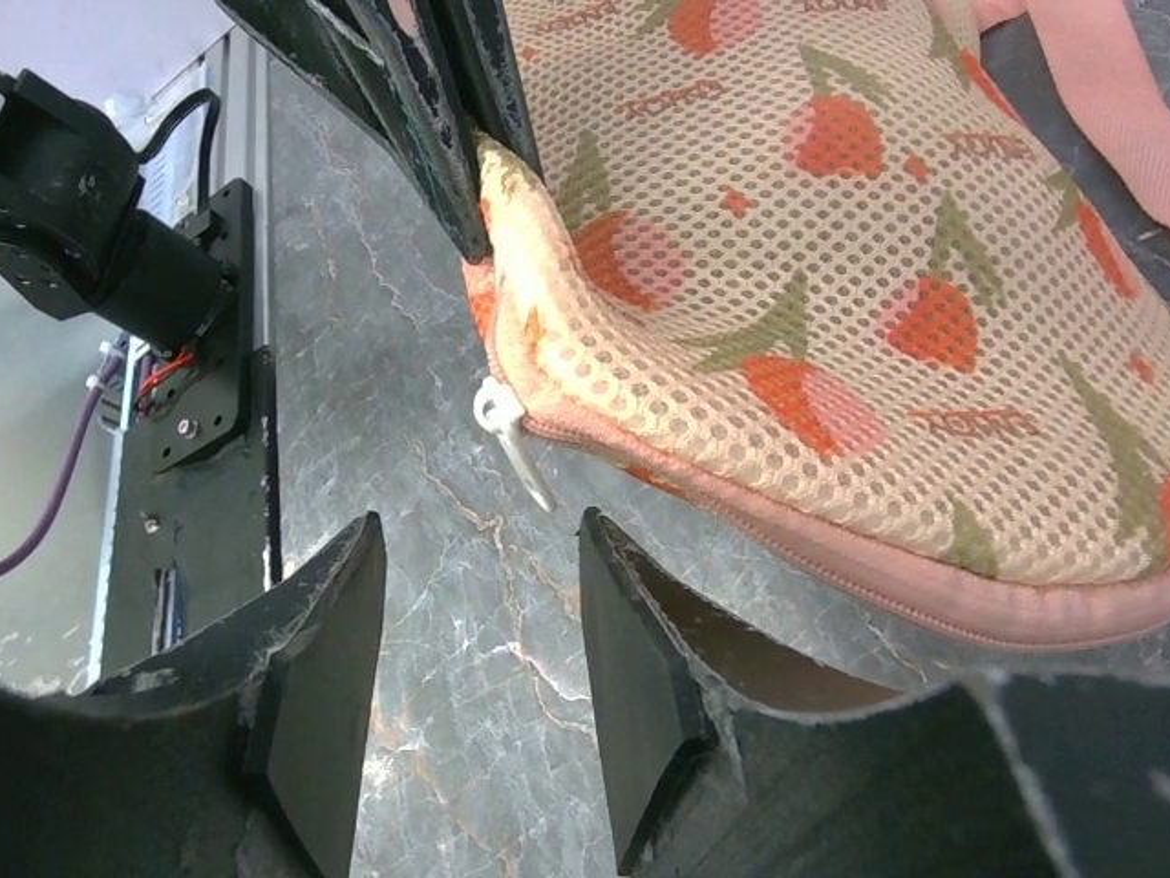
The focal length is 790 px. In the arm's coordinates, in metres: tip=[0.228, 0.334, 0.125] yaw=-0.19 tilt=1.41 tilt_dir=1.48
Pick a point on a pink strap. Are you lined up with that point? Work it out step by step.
Pink strap: at (1169, 165)
Spot straight below the gripper: (686, 656)
Error right in the picture ≈ 0.155 m
Error up in the picture ≈ 0.114 m
Picture right, in the arm's axes = (cos(yaw), sin(yaw)) = (cos(-0.19), sin(-0.19)) = (0.982, -0.189)
Picture up, in the arm's axes = (-sin(yaw), cos(yaw)) = (0.189, 0.982)
Move = error right · picture right + error up · picture up = 0.155 · (0.982, -0.189) + 0.114 · (0.189, 0.982) = (0.174, 0.083) m
Target = tip + move = (0.228, 0.334) + (0.174, 0.083) = (0.402, 0.417) m
Length of the move = √(0.174² + 0.083²) = 0.193 m
Lined up (within 0.02 m)? 0.193 ≥ 0.02, so no
